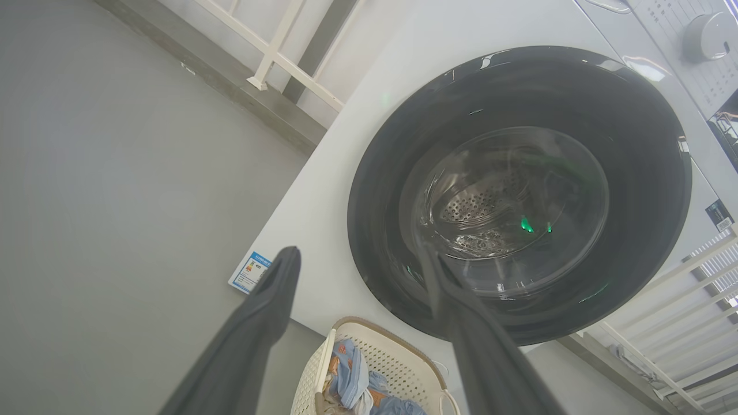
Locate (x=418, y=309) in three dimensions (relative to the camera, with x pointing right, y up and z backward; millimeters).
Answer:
(90, -159, -514)

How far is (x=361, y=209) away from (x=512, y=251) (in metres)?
0.303

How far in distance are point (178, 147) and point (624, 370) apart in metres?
2.556

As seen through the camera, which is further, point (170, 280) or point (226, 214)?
point (226, 214)

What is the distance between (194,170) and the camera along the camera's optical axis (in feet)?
2.555

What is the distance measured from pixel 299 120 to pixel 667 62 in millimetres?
1125

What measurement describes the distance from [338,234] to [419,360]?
353 mm

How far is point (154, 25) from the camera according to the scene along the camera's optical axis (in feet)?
3.493

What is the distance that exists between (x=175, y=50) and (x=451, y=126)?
1.273 meters

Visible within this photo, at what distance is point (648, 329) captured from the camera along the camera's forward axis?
5.289 ft

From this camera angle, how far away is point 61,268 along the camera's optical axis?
43.8 cm

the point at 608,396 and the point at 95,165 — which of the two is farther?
the point at 608,396

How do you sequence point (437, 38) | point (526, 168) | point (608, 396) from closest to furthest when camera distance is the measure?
point (437, 38)
point (526, 168)
point (608, 396)

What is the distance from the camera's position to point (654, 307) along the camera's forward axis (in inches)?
60.49

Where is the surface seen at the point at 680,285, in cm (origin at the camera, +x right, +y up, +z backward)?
(168.2, -34.5, -145.5)

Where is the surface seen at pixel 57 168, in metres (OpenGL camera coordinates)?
(-0.622, 0.108, -0.540)

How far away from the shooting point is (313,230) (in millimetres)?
493

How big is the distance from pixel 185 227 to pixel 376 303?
46.0cm

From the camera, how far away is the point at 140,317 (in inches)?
18.25

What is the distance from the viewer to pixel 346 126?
1.320 feet

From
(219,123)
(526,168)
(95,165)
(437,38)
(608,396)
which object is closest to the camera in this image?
(437,38)

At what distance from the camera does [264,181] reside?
36.83 inches

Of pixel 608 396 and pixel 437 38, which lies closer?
pixel 437 38
